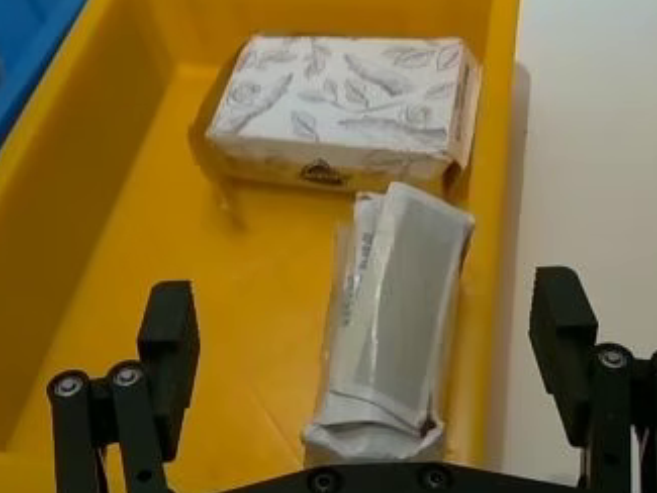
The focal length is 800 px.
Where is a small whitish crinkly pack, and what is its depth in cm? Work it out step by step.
Pixel: (393, 320)
Endpoints: (333, 319), (447, 335)
Span in the image = sqrt((447 - 333)^2 + (335 - 319)^2) = 115 px
Physical span ≈ 2.6 cm
Depth = focal length * physical span / span in the image = 800 * 2.6 / 115 = 18.1 cm
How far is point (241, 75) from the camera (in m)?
0.322
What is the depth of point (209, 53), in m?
0.375
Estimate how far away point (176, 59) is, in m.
0.381
